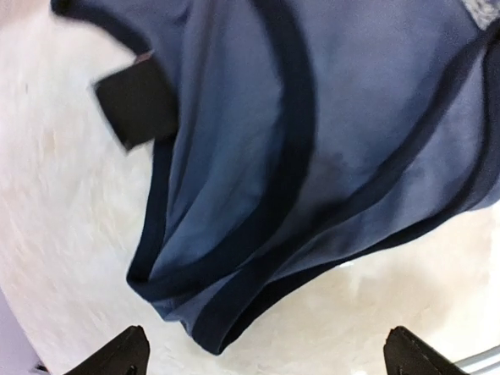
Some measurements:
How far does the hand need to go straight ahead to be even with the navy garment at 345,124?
3.0 in

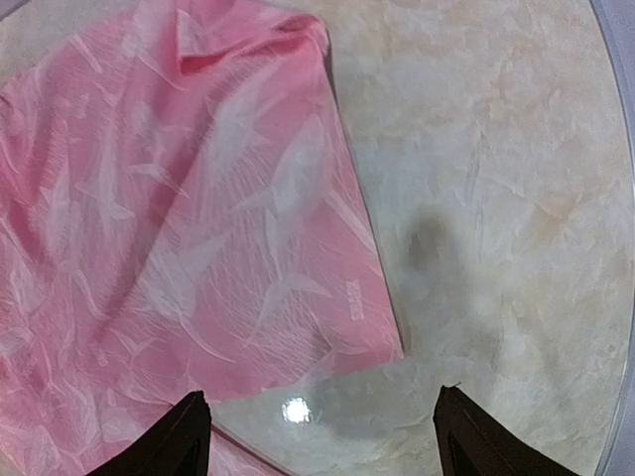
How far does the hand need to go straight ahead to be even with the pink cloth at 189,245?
5.3 in

